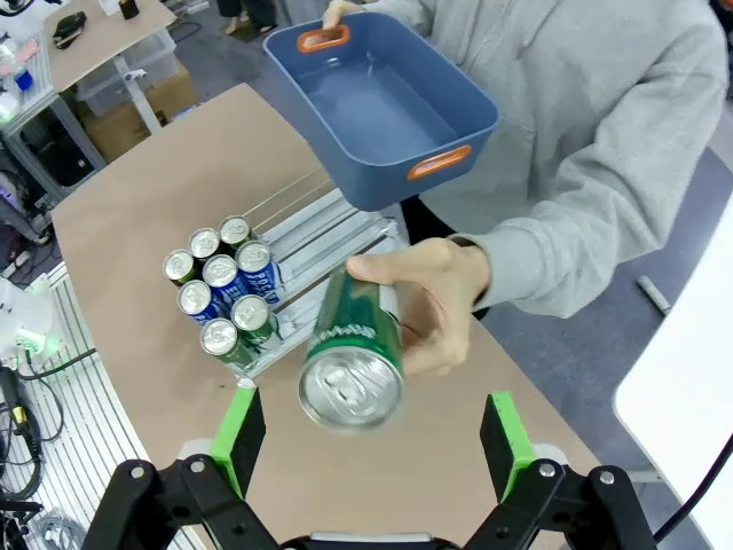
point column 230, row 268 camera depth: 22 inches
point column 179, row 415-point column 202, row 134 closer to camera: point column 179, row 415
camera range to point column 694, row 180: 77 inches
